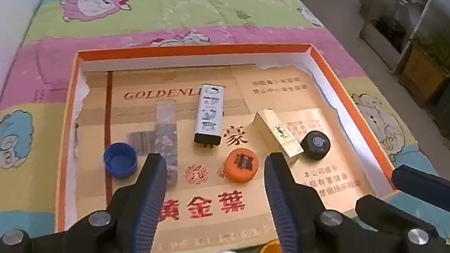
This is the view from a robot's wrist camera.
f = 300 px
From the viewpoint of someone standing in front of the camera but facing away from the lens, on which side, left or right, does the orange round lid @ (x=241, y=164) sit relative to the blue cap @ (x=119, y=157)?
right
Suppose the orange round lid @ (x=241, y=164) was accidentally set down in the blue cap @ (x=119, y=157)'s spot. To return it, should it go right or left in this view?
right
